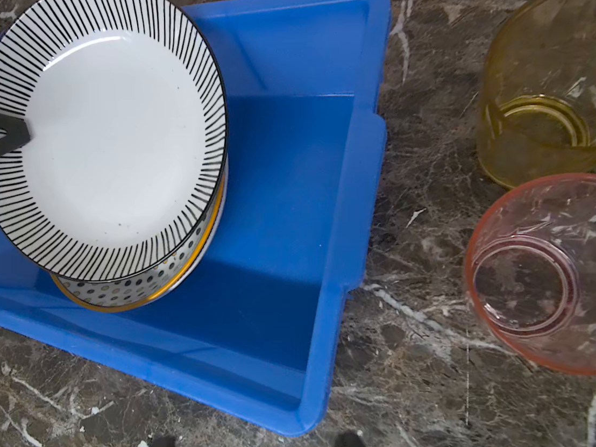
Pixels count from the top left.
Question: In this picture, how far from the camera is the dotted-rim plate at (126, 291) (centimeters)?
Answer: 28.0 centimetres

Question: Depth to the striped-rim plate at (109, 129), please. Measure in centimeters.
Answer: 28.2 centimetres

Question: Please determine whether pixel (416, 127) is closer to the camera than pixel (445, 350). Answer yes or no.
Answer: no

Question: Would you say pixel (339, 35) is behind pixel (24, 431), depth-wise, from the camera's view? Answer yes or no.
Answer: no

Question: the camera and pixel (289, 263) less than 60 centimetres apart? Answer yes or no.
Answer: yes

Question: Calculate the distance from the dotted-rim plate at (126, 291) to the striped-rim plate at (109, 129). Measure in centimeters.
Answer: 12.4 centimetres

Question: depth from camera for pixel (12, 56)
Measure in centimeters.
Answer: 26.0 centimetres

